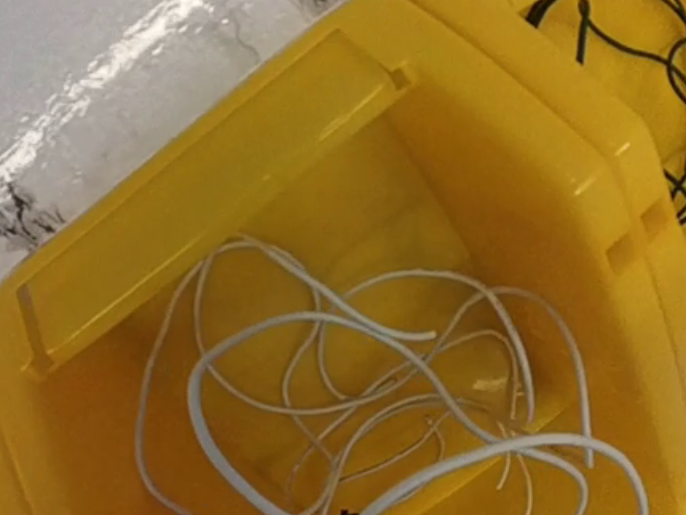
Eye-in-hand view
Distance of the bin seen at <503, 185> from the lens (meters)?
0.101 m
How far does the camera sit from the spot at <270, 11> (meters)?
0.133 m
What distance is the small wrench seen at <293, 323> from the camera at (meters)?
Not in the image
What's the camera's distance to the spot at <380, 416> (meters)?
0.174 m
